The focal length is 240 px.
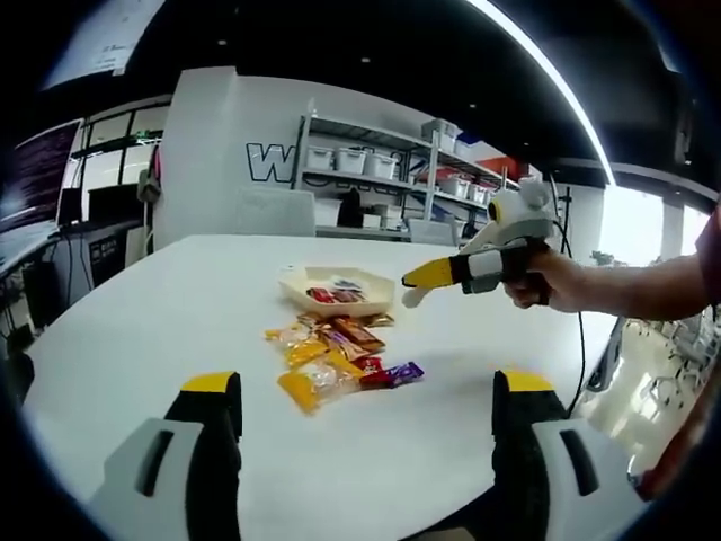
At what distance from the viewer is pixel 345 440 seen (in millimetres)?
152

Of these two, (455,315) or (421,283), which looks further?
(455,315)

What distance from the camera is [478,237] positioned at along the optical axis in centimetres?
24.7

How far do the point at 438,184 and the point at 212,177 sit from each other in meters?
2.925

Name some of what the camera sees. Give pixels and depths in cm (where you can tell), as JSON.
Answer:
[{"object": "white wall", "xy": [225, 147], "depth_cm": 210.8}, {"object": "light strip", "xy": [546, 67]}, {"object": "white table", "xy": [169, 327], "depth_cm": 24.0}]

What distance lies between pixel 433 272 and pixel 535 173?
5.723 m

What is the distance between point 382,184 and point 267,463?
281.2 cm

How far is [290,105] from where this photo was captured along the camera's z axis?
7.607 feet

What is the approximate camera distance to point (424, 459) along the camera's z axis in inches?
5.37

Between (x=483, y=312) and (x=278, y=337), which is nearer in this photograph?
(x=278, y=337)

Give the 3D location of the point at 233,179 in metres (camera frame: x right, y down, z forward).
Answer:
(-1.503, -1.044, 2.284)

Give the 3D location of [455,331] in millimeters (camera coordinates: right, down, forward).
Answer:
(148, 99, 361)

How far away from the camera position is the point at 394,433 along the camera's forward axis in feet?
0.537

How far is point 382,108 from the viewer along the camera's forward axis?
2.775m

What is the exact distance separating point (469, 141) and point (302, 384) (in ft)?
14.462

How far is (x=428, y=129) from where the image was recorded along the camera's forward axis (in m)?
2.801

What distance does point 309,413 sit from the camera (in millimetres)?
176

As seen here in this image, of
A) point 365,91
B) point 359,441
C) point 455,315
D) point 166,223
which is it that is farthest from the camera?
point 365,91
